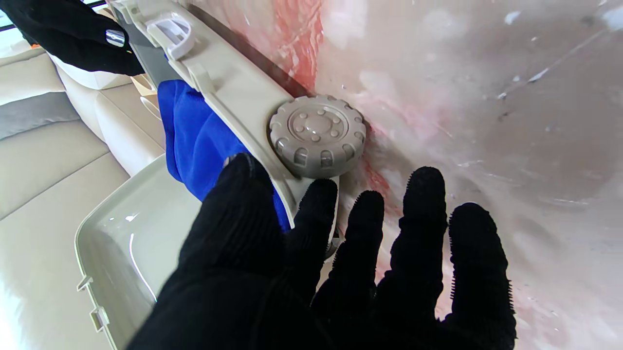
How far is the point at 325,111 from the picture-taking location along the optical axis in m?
0.162

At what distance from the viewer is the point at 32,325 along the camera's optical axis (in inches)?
13.68

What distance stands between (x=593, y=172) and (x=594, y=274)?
0.175 feet

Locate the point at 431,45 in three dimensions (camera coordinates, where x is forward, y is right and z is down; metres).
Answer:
(0.111, 0.049, -0.056)

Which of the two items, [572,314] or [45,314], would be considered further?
[45,314]

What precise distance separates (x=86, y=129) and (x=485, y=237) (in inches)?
28.47

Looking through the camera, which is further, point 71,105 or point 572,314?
point 71,105

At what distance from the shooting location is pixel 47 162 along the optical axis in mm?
490

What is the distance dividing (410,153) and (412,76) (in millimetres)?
46

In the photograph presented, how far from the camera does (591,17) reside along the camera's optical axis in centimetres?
7.3

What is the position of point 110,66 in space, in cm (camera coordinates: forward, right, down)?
(29.0, -22.5, -12.5)

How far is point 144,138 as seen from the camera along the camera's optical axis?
53.6 centimetres

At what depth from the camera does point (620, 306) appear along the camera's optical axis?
112mm

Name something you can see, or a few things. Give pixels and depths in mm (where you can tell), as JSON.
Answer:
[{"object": "wheel", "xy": [317, 135], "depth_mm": 150}, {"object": "shirt", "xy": [194, 136]}]

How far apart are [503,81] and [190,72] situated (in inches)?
7.03

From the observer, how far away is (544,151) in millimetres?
102

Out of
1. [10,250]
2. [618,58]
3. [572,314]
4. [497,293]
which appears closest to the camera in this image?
[618,58]

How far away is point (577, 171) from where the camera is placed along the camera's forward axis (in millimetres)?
97
